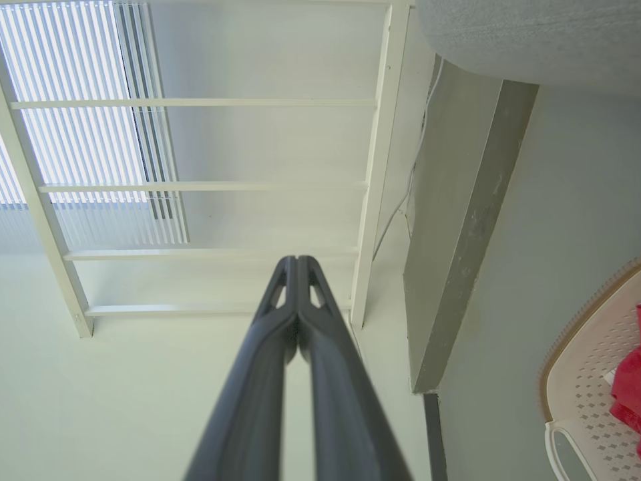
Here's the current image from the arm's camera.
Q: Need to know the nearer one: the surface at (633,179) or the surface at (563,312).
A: surface at (633,179)
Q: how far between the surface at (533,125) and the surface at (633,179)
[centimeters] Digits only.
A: 22.1
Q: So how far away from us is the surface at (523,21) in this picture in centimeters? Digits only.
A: 22.1
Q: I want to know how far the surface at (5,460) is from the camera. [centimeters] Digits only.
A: 79.5
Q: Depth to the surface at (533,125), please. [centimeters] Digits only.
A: 64.0
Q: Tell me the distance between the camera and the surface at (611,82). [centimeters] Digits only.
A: 20.4
